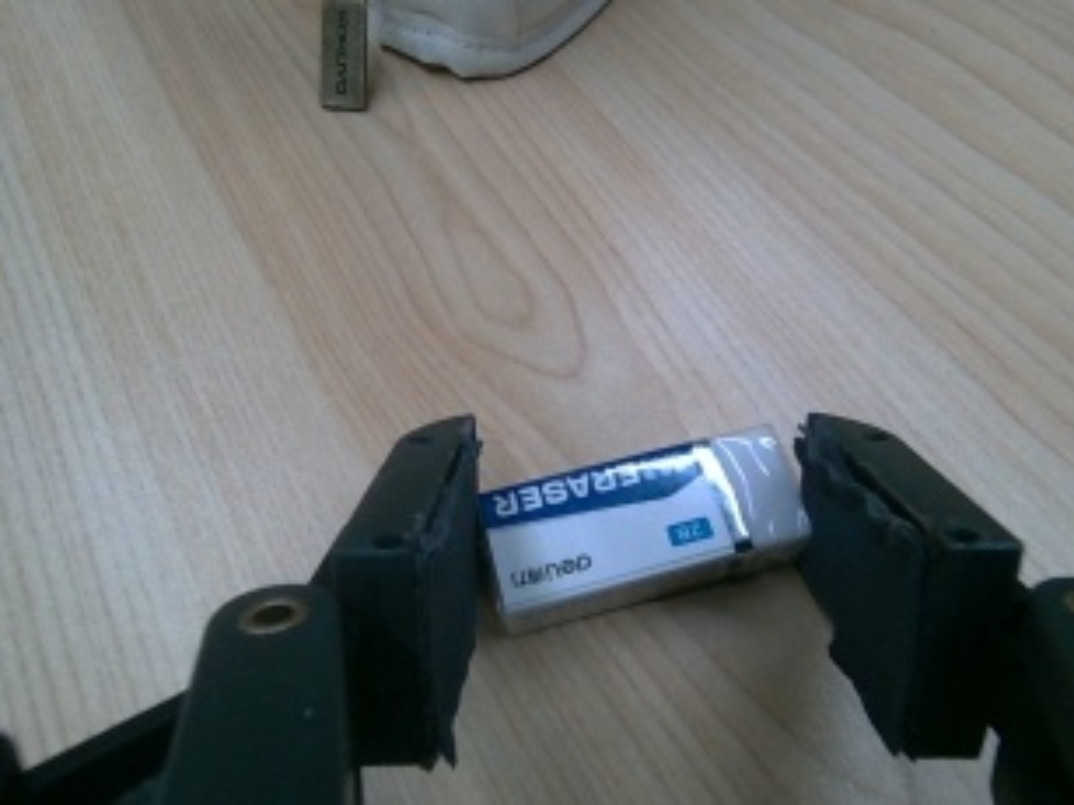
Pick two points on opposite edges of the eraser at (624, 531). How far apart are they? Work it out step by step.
Physical span ≈ 3.7 cm
Opposite edges: (489, 565), (795, 489)
Apparent span = √((795 − 489)² + (565 − 489)²) = 315 px
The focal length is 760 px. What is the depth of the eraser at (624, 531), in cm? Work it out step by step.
Depth = focal length × physical span / apparent span = 760 × 3.7 / 315 = 8.9 cm
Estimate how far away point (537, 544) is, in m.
0.086
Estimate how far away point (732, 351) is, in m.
0.128
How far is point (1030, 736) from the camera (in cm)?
6.4
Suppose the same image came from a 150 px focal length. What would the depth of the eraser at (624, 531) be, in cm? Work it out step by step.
Depth = focal length × physical span / apparent span = 150 × 3.7 / 315 = 1.8 cm
